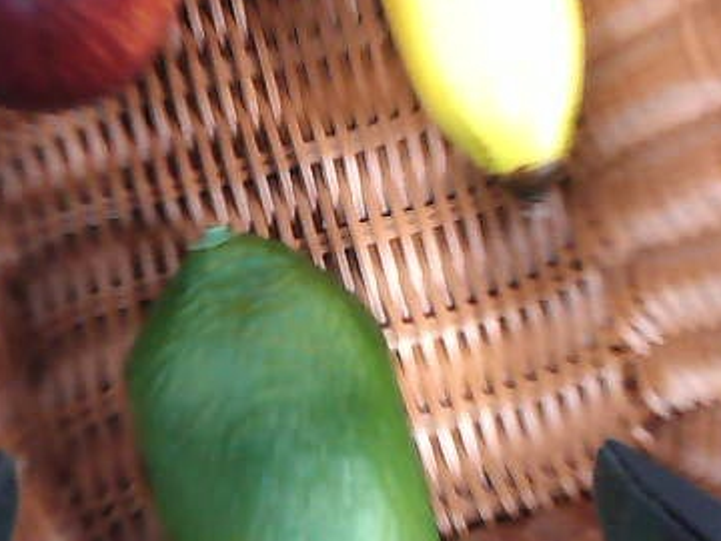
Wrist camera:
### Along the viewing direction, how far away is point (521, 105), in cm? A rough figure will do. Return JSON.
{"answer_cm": 19}

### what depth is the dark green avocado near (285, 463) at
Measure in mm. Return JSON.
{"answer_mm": 156}

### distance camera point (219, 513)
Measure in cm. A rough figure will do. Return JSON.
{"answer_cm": 16}

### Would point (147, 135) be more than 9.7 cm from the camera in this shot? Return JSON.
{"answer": true}

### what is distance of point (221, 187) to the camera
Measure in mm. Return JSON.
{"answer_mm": 216}

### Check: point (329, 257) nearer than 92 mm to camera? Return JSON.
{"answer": false}

